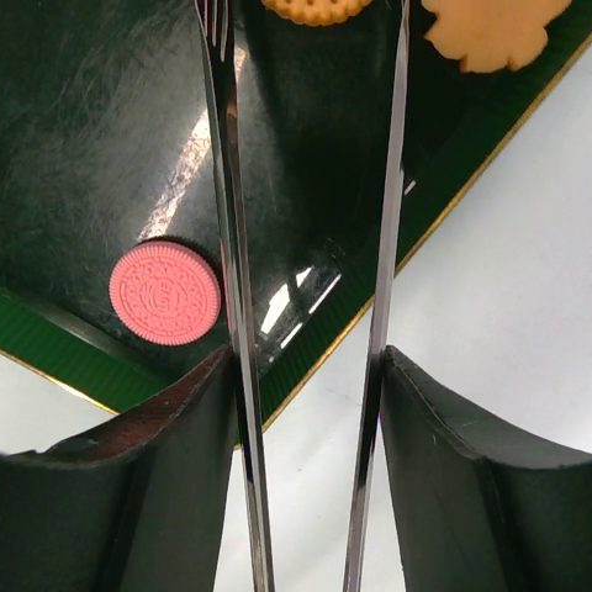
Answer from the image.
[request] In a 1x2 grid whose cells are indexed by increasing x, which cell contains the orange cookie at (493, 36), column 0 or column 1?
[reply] column 1
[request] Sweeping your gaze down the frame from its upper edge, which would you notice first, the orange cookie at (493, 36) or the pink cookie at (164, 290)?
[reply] the orange cookie
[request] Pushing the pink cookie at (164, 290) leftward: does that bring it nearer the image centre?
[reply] no
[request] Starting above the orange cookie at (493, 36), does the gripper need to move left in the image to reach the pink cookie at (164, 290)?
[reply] yes
